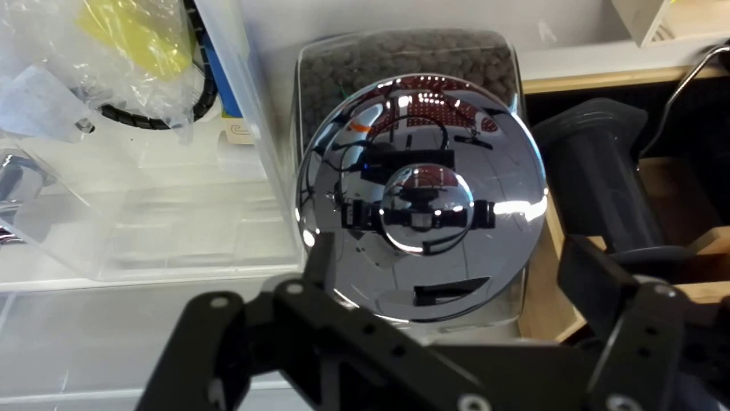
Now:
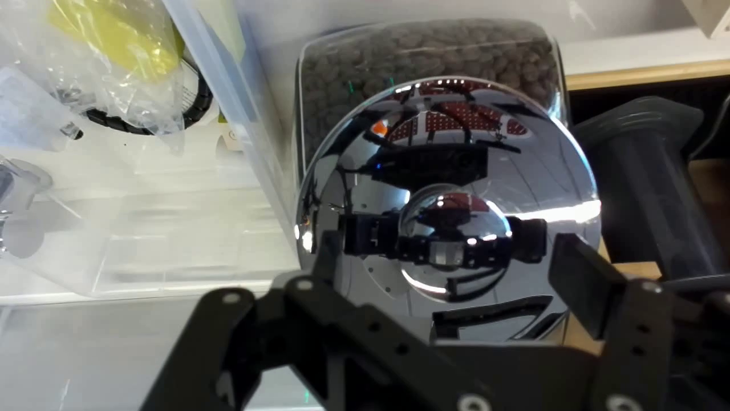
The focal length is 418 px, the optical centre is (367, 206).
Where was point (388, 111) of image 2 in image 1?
[373, 102]
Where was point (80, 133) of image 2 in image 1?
[93, 127]
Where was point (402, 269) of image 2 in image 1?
[385, 231]
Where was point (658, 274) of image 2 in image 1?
[604, 246]
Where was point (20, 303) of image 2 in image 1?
[26, 290]
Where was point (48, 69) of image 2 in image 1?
[74, 67]
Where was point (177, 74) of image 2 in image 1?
[188, 73]
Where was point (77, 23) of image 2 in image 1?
[106, 26]
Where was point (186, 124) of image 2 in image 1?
[194, 118]
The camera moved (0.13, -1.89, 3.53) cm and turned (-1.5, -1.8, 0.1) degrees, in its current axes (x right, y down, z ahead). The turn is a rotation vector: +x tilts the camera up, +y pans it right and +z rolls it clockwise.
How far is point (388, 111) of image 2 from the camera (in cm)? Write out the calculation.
In image 1: (373, 102)
Lens distortion: small
With the camera's turn undone = (373, 102) rotated by (1.5, 1.8, -0.1) degrees = (386, 90)
Shift in y = 90 − 111 = -21 px
Pixels from centre = 90 − 206 = -116 px
Depth = (focal length × move down − pixels from centre × move ahead) / shift = (418 × (-1.89) − (-116) × 3.53) / (-21) = (-790.02 − (-409.48)) / (-21) = -380.54 / (-21) = 18.1 cm
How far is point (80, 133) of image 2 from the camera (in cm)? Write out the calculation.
In image 1: (93, 127)
Lens distortion: small
With the camera's turn undone = (93, 127) rotated by (1.5, 1.8, -0.1) degrees = (110, 118)
Shift in x = 110 − 80 = 30 px
Pixels from centre = 110 − 367 = -257 px
Depth = (focal length × move right − pixels from centre × move ahead) / shift = (418 × 0.13 − (-257) × 3.53) / 30 = (54.34 − (-907.21)) / 30 = 961.55 / 30 = 32.1 cm
